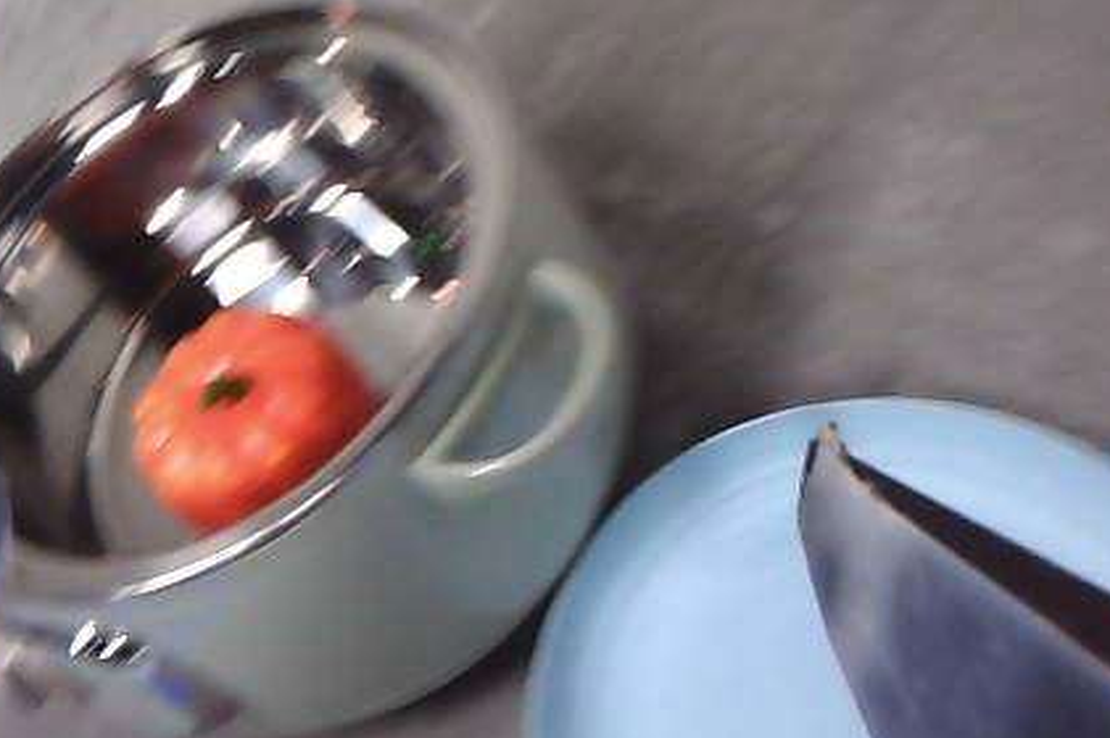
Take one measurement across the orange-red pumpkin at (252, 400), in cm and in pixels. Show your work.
True size ≈ 7.7 cm
Edges: (145, 482), (332, 341)
Size in the image = sqrt((332 - 145)^2 + (482 - 341)^2) = 234 px
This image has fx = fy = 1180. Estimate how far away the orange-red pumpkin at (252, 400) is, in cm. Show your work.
Depth = focal length * true size / size in the image = 1180 * 7.7 / 234 = 38.8 cm
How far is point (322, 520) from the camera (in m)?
0.312
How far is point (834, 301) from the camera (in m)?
0.428
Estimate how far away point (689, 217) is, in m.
0.478
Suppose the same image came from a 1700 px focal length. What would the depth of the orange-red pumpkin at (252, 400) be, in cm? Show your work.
Depth = focal length * true size / size in the image = 1700 * 7.7 / 234 = 55.9 cm
